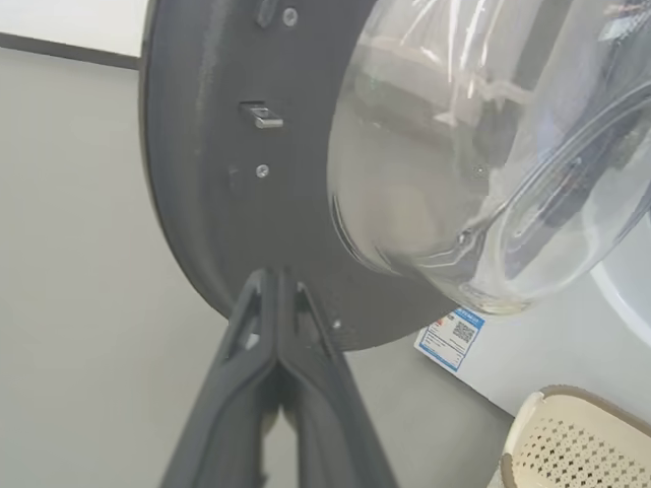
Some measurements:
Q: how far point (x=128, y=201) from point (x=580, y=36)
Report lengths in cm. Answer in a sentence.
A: They're about 79.3 centimetres apart.
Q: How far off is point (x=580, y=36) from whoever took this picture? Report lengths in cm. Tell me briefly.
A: About 24.2 centimetres.
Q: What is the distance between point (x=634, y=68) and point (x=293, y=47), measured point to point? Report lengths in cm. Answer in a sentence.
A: That's roughly 18.5 centimetres.
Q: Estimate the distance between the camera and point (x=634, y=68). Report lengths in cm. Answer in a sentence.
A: Its depth is about 26.3 centimetres.
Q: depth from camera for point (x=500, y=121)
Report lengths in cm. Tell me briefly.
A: Roughly 24.3 centimetres.
